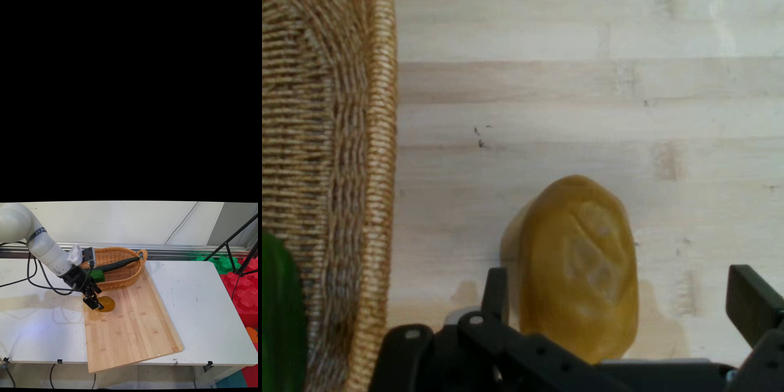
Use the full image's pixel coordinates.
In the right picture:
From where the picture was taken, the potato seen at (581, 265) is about 20 cm away.
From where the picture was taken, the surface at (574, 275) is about 20 cm away.
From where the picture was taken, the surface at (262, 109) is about 26 cm away.
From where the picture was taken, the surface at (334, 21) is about 27 cm away.
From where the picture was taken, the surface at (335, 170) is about 25 cm away.
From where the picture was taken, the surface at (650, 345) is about 25 cm away.
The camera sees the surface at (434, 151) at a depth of 27 cm.
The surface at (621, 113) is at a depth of 27 cm.
